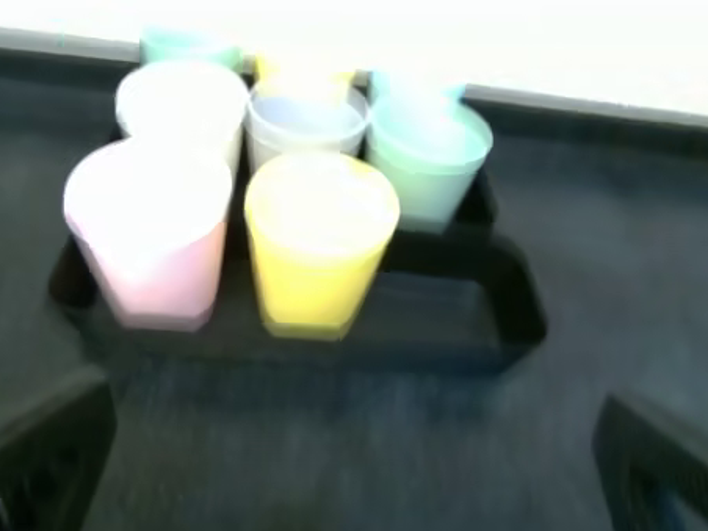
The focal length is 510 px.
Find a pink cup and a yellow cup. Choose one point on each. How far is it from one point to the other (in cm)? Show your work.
Pink cup: pixel (146, 198), depth ≈ 26.8 cm
Yellow cup: pixel (320, 198), depth ≈ 27.3 cm
Gap across the image ≈ 9.2 cm
Depth gap = 27.3 - 26.8 = 0.5 cm
Total distance = √(gap across the image² + depth gap²) = √(9.2² + 0.5²) = 9.2 cm
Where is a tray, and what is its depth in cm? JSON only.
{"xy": [450, 317], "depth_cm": 32.3}
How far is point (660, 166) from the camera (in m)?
0.51
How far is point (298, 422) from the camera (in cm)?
26.2
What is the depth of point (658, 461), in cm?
7.0
